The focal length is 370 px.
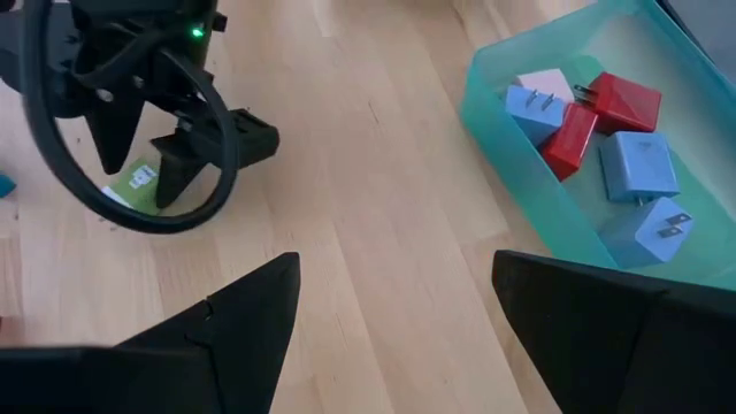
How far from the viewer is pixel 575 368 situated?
74mm

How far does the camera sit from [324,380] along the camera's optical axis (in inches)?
10.62

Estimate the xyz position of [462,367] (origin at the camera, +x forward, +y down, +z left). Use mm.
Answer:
(278, 122, -72)

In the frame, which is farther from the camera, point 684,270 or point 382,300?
point 684,270

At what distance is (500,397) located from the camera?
0.896 feet

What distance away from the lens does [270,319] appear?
0.272 feet

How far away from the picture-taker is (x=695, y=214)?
0.329 m

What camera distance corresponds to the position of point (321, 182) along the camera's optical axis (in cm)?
31.8

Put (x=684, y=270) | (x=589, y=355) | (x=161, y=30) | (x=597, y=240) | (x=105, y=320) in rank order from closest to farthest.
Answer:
(x=589, y=355) → (x=161, y=30) → (x=597, y=240) → (x=105, y=320) → (x=684, y=270)

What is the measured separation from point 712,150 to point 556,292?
36.9 centimetres

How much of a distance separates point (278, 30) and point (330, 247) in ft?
0.736

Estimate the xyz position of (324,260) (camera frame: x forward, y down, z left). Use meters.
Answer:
(0.298, 0.044, 0.033)

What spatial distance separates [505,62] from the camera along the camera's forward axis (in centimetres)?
31.9

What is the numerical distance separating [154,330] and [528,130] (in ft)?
0.973

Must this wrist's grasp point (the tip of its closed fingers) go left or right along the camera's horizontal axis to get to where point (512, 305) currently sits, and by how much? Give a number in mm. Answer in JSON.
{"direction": "right", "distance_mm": 27}

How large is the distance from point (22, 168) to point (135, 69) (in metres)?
0.195

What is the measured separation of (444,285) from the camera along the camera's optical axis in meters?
0.297

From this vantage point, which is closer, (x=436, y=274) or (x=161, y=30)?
(x=161, y=30)

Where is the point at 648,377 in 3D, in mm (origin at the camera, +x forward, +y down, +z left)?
(56, 26, -43)

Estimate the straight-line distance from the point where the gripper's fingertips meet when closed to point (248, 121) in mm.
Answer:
181

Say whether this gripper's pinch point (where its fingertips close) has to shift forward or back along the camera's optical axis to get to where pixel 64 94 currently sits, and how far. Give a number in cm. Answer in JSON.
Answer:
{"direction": "forward", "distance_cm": 7.4}

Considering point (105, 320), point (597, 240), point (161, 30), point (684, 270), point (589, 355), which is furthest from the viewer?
point (684, 270)

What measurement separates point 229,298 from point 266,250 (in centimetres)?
22.9

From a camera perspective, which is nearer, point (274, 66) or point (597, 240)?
point (597, 240)

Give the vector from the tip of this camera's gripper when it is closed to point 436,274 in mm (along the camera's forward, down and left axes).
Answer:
(190, 37, -46)

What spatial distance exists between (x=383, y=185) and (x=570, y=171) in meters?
0.149

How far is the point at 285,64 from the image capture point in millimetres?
354
